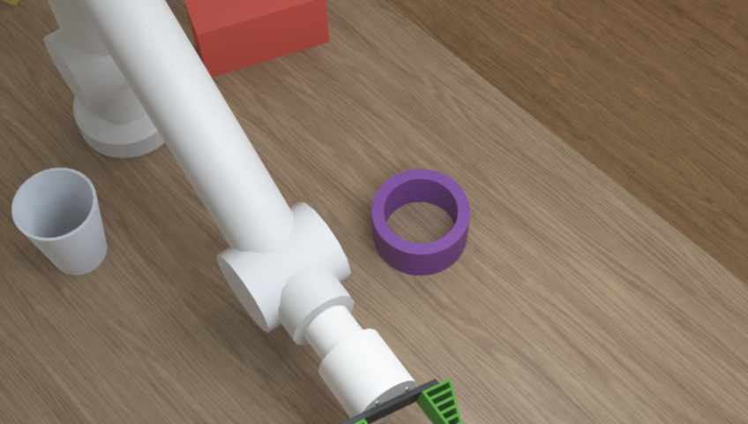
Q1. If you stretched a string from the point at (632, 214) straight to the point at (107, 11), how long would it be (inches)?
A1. Approximately 22.9 inches.

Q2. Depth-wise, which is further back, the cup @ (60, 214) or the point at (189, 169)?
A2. The cup @ (60, 214) sits farther back.

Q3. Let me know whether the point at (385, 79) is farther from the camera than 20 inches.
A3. Yes.

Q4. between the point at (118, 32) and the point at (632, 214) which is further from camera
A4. The point at (632, 214), it's more distant.

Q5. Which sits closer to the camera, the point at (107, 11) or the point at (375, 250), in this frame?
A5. Should be the point at (107, 11).

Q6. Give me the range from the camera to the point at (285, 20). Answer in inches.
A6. About 48.6 inches from the camera.

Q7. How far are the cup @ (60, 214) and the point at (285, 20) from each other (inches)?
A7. Approximately 12.8 inches.

